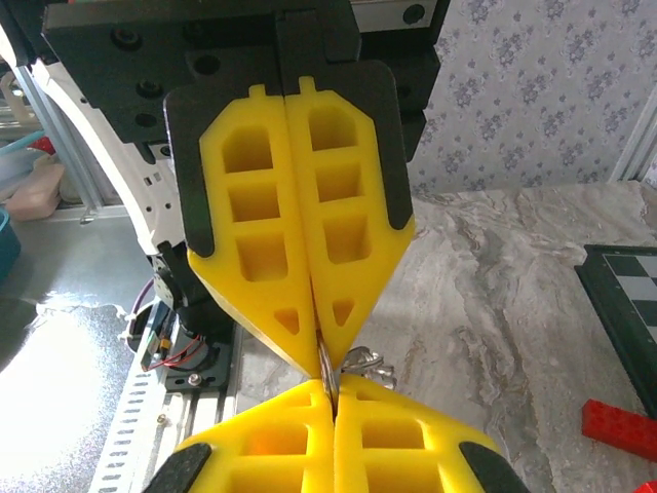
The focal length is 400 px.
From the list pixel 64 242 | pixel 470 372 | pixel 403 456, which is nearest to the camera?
pixel 403 456

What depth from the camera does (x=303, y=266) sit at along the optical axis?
0.287 ft

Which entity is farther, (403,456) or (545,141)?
(545,141)

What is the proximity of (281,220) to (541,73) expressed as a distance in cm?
73.2

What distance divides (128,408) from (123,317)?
135 millimetres

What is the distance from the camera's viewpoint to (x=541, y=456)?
0.380 meters

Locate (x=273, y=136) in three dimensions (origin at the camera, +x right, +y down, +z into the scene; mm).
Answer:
(-12, -24, 88)

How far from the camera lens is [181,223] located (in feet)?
1.336

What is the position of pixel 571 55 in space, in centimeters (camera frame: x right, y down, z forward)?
(39.2, -31.0, 64.4)

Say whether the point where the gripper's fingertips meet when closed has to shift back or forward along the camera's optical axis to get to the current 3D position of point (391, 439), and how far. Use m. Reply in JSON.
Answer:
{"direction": "back", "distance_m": 0.020}

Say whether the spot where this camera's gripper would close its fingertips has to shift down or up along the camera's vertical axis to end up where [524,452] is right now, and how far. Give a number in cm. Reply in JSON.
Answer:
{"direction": "down", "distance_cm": 16.3}

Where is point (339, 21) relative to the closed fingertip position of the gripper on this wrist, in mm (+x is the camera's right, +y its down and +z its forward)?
(1, -89, 1)

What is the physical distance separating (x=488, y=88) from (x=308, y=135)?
2.242ft

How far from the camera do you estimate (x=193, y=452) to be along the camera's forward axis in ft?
0.203

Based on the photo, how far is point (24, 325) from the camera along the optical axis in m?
0.526

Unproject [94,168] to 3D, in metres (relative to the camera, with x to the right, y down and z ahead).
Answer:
(-0.410, -0.136, 0.695)

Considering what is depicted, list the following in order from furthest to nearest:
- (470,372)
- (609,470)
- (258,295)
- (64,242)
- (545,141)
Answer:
(545,141) > (64,242) > (470,372) > (609,470) > (258,295)

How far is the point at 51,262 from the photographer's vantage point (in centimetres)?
61.7

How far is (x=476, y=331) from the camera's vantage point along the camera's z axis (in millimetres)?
494

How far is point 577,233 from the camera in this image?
0.630 m

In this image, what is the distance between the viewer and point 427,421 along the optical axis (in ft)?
0.230

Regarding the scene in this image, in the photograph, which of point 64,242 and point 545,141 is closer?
point 64,242

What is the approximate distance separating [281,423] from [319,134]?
2.47 inches

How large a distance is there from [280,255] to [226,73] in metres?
0.044

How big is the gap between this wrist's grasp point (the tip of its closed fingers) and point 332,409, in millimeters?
17

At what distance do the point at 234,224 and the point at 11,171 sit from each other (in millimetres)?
932

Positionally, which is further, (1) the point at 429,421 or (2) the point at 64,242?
(2) the point at 64,242
